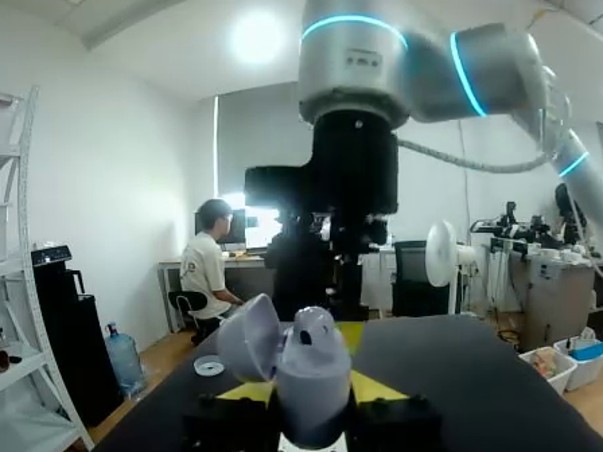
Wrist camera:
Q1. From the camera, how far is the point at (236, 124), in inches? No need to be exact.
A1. 114 in

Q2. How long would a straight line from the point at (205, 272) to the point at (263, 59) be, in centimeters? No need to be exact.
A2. 192 cm

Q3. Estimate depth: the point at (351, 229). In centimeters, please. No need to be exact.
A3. 20 cm

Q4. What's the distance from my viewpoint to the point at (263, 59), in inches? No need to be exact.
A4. 89 in

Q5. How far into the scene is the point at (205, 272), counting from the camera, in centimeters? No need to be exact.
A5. 168 cm

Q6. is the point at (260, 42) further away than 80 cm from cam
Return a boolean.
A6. true

